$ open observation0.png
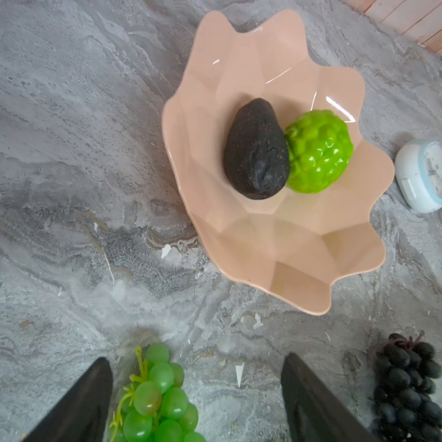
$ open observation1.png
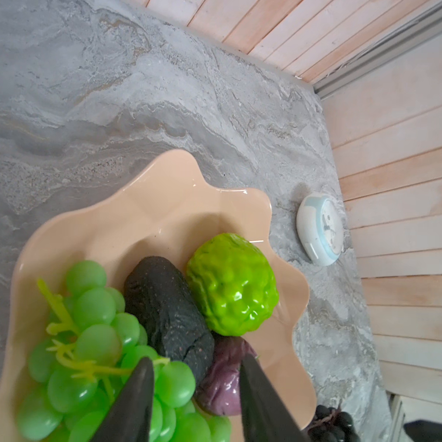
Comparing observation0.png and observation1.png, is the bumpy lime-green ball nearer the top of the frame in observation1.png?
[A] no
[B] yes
[A]

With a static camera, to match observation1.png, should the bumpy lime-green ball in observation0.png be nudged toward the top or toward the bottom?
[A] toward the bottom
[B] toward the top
[A]

